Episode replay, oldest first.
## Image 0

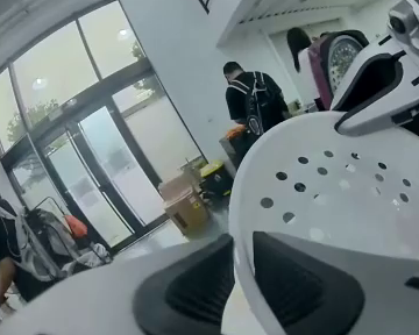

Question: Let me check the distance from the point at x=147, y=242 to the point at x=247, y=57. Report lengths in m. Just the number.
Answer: 3.82

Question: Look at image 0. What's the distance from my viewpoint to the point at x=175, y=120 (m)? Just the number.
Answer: 3.08

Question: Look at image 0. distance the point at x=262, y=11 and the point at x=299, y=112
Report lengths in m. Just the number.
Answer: 2.12

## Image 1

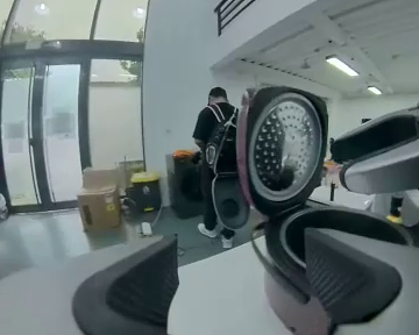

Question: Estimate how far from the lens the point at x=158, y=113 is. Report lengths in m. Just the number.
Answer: 2.81

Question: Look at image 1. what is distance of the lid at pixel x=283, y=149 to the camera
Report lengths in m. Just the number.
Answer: 0.34

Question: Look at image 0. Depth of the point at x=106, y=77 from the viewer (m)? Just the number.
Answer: 2.69

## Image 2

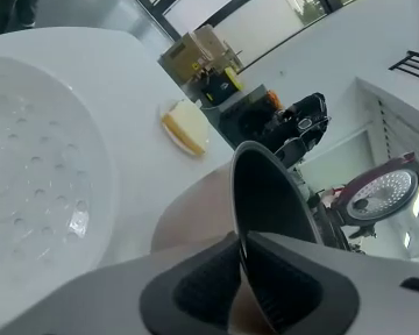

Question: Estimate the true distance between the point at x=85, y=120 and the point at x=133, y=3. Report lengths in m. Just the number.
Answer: 3.24

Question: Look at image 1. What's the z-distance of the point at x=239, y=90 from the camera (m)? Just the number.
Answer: 3.27

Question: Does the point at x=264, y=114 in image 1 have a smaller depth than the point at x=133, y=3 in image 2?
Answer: Yes.

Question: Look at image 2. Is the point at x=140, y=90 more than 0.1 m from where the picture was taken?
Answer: Yes.

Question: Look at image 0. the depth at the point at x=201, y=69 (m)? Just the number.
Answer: 2.80

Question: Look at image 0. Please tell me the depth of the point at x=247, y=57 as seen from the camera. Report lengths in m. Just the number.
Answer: 2.90

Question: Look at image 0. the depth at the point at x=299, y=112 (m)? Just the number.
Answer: 2.93

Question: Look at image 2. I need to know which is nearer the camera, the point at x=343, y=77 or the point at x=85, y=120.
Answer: point at x=85, y=120

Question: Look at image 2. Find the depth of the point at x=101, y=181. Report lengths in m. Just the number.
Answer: 0.20

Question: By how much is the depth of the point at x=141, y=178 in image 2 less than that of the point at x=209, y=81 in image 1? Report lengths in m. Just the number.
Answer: 2.75

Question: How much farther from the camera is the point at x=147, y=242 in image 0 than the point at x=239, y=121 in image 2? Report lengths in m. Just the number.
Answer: 0.61

